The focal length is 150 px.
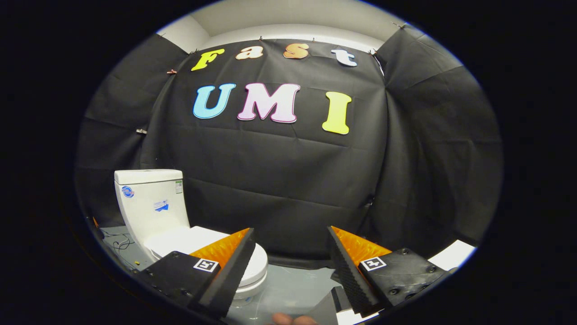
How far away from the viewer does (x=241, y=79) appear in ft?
2.913

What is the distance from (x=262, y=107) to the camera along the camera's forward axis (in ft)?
2.871

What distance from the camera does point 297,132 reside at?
868 millimetres

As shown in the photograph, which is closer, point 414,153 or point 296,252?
point 414,153

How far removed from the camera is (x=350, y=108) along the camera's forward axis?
2.930 ft

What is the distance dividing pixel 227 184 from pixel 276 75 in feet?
3.123

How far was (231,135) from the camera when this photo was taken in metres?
0.858

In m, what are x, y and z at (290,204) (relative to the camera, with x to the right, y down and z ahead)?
(-0.010, 0.240, 0.843)

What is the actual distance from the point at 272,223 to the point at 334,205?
396 millimetres

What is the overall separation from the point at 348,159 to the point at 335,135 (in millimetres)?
188

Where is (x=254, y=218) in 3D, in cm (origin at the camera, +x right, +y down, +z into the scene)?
(-23.1, 35.0, 84.0)

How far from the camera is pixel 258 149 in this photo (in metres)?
0.857

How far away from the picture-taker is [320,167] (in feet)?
2.819

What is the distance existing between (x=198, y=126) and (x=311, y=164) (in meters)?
0.837

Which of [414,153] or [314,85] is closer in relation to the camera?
[414,153]

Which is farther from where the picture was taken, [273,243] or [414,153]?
[273,243]

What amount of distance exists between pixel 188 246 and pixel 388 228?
1.013m

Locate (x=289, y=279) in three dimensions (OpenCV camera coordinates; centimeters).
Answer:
(-1.9, 80.6, 67.7)

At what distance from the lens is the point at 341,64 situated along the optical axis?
3.025ft

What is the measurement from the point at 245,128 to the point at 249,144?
124mm

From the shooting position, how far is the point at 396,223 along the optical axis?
64.4cm
